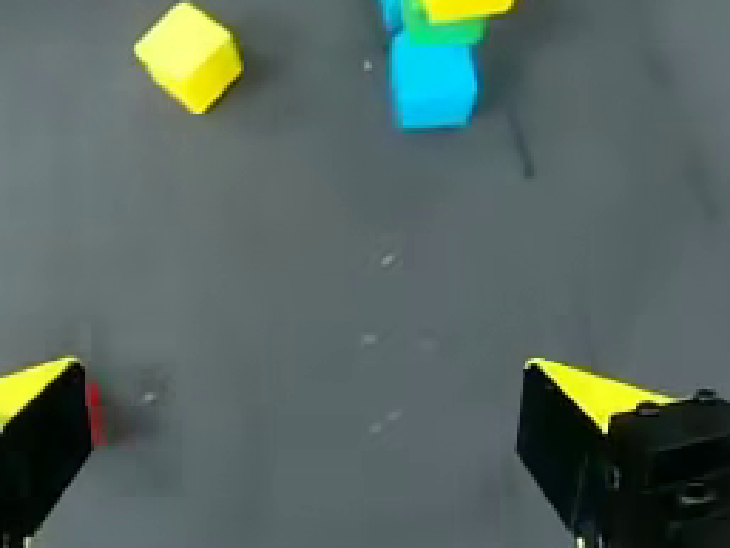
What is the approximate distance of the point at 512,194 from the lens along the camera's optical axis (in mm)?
245

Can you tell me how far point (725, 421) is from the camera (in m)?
0.075

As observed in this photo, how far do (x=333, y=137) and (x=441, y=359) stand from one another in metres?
0.102

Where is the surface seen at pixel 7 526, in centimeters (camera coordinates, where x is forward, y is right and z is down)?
(7.0, -4.9, 3.9)

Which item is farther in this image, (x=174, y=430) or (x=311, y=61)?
(x=311, y=61)

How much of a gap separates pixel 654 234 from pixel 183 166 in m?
0.208

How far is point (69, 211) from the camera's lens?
0.245 meters

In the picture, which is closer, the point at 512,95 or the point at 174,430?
the point at 174,430

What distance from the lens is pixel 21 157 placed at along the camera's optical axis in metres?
0.249

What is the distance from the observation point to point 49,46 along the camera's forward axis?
258mm

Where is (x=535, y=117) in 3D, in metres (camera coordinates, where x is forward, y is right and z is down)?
(0.251, 0.076, -0.066)

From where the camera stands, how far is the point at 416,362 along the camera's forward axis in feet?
0.772

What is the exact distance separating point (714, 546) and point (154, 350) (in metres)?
0.219

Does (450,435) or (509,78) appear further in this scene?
(509,78)

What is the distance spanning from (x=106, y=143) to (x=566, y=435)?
232 millimetres

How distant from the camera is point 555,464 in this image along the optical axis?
0.100m

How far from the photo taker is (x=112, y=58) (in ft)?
0.841

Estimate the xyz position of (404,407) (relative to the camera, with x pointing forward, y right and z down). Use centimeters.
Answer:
(23.3, 1.6, 5.3)

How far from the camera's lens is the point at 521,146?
0.249 meters

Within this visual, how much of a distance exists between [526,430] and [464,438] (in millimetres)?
125

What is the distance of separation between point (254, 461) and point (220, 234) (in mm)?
94
